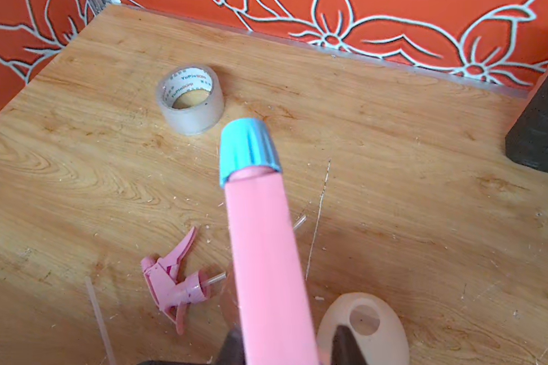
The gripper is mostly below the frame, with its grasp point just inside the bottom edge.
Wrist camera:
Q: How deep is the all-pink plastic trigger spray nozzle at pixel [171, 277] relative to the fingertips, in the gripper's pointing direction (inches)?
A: 9.9 inches
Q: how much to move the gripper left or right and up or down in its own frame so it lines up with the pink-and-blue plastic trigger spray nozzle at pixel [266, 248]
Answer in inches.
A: left: 0.3 inches and up: 1.0 inches
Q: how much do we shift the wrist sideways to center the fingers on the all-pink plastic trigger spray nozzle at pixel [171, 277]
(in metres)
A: left: 0.138 metres
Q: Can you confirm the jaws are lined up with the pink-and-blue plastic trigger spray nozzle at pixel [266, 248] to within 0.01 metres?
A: no
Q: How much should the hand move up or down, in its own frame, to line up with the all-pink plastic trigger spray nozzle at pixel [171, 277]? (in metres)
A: down: 0.240 metres
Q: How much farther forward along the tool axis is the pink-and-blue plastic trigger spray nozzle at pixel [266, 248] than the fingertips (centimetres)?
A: 0.6 centimetres
